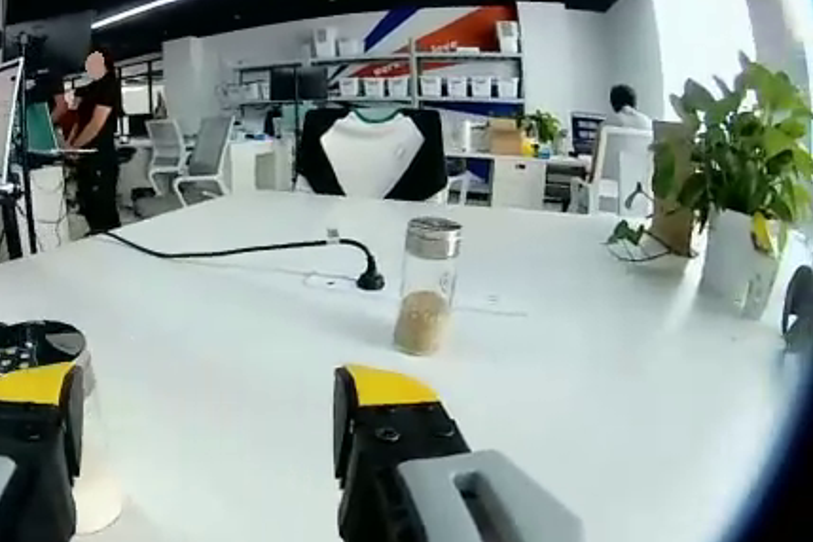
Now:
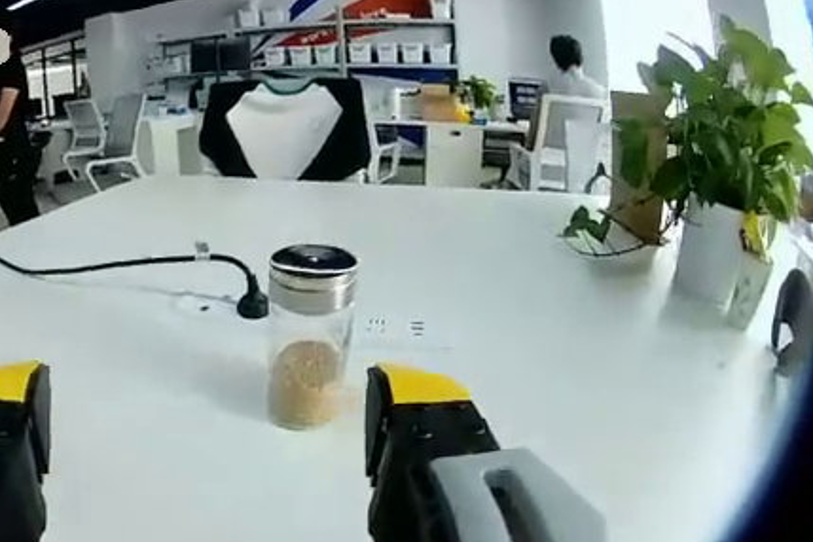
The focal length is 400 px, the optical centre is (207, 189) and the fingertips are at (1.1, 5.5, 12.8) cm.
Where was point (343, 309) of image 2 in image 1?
[452, 259]
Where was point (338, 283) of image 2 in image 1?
[451, 235]
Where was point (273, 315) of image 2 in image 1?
[401, 271]
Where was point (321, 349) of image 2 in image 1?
[433, 298]
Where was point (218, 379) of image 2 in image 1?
[352, 329]
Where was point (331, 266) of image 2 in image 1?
[450, 227]
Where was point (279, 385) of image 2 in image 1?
[405, 323]
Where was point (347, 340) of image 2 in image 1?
[451, 295]
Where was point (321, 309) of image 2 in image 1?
[440, 255]
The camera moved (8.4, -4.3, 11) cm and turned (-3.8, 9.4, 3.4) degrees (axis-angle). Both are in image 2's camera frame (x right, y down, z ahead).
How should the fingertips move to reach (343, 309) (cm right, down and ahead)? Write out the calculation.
In image 1: (452, 259)
Lens distortion: large, but it mostly cancels out here
With the camera's turn undone = (452, 259) rotated by (3.8, -9.4, -3.4) degrees = (370, 216)
Shift in y = 216 - 309 = -93 px
Pixels from centre = 216 - 189 = 27 px
Depth = (focal length * move down - pixels from centre * move ahead) / shift = (400 * (-4.3) - 27 * 11) / (-93) = (-1720 - 297) / (-93) = -2017 / (-93) = 21.7 cm
Right of the camera: about 8.0 cm
Down from the camera: about 7.0 cm
From the fingertips = (right, down, depth) - fingertips = (8.0, 7.0, 21.7) - (1.1, 5.5, 12.8) = (6.9, 1.5, 8.9) cm
Would closing now pinch that exact spot? no
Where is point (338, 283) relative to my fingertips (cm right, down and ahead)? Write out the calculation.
In image 1: (451, 235)
Lens distortion: large, but it mostly cancels out here
With the camera's turn undone = (451, 235) rotated by (3.8, -9.4, -3.4) degrees = (369, 194)
Shift in y = 194 - 283 = -89 px
Pixels from centre = 194 - 189 = 5 px
Depth = (focal length * move down - pixels from centre * move ahead) / shift = (400 * (-4.3) - 5 * 11) / (-89) = (-1720 - 55) / (-89) = -1775 / (-89) = 19.9 cm
Right of the camera: about 6.9 cm
Down from the camera: about 5.0 cm
From the fingertips = (right, down, depth) - fingertips = (6.9, 5.0, 19.9) - (1.1, 5.5, 12.8) = (5.8, -0.5, 7.1) cm
Would closing now pinch that exact spot? no
